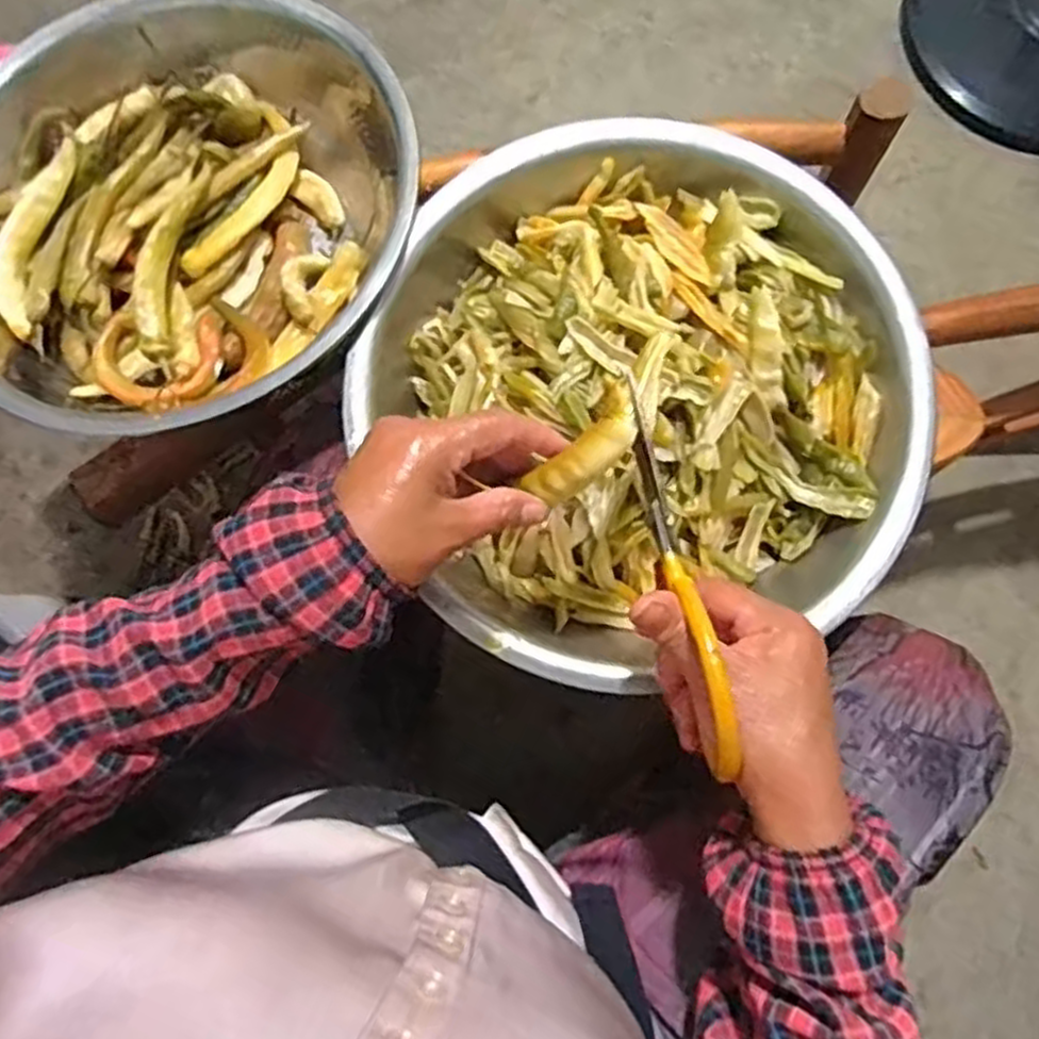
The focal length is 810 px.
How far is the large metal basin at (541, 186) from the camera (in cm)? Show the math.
Endpoints: (342, 406), (934, 406)
Physical size: about 38.7 cm
Size in the image = 934 - 342 = 592 px
Depth = focal length * physical size / size in the image = 810 * 38.7 / 592 = 53.0 cm
